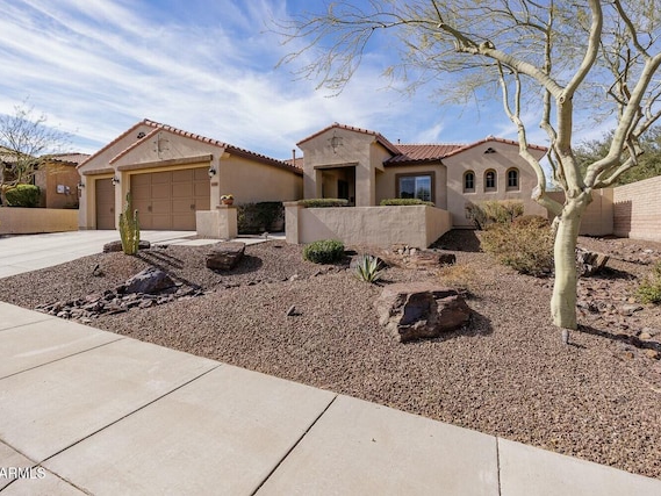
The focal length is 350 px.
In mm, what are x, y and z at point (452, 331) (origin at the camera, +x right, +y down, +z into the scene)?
(1626, 1114, 4636)

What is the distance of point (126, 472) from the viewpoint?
7.72 ft

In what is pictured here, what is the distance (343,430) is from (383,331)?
1999 millimetres

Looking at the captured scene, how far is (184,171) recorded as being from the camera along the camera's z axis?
16.1 meters

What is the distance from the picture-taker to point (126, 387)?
346 cm

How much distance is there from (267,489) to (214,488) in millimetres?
338

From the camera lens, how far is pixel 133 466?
2408 millimetres

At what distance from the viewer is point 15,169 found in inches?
848

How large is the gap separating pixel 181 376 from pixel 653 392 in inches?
183

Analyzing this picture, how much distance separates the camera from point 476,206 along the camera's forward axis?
15457 millimetres

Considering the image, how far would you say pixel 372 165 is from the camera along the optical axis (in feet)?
54.8

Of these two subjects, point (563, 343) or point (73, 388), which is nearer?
point (73, 388)

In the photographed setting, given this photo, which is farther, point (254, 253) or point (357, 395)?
point (254, 253)

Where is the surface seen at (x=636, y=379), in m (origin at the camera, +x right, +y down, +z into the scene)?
(3.05, 1.31, 3.47)

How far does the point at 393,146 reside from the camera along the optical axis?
757 inches

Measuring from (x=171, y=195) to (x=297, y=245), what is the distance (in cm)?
887

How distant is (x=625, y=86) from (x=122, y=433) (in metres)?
10.4

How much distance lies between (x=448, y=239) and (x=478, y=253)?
2.41 m

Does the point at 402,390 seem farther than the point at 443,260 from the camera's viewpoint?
No

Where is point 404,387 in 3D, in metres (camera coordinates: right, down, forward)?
(0.75, 1.40, 3.50)

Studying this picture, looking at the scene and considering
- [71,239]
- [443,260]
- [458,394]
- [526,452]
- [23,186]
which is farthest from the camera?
[23,186]

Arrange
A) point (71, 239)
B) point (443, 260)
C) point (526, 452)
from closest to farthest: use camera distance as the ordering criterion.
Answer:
point (526, 452), point (443, 260), point (71, 239)

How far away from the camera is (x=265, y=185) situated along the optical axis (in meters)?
16.7
